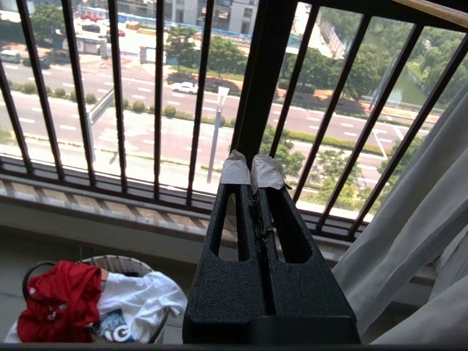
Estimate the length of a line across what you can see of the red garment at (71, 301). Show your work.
Actual size ≈ 17.9 cm
Opposite edges: (26, 301), (97, 301)
Apparent size = 97 − 26 = 71 px
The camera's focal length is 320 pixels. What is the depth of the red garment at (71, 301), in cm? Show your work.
Depth = focal length × actual size / apparent size = 320 × 17.9 / 71 = 80.7 cm
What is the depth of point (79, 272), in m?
0.833
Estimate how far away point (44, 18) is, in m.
0.857
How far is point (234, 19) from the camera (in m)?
0.808
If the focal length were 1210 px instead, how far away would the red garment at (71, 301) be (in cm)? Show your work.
Depth = focal length × actual size / apparent size = 1210 × 17.9 / 71 = 305.1 cm
